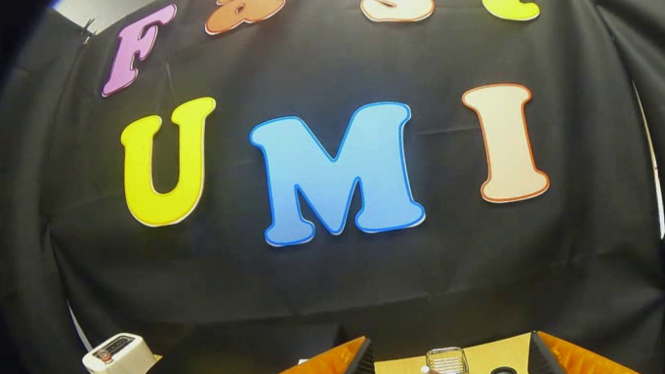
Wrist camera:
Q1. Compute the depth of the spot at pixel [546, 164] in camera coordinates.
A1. The spot at pixel [546, 164] sits 57.2 centimeters from the camera.

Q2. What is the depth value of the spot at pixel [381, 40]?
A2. The range from the camera to the spot at pixel [381, 40] is 63.6 centimeters.

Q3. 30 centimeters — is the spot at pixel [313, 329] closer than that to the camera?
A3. no

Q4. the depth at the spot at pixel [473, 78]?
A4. From the viewpoint of this photo, the spot at pixel [473, 78] is 60.3 centimeters away.

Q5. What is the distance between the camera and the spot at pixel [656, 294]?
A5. Along the camera's viewing axis, the spot at pixel [656, 294] is 42.2 centimeters out.

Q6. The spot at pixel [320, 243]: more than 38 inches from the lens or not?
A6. no

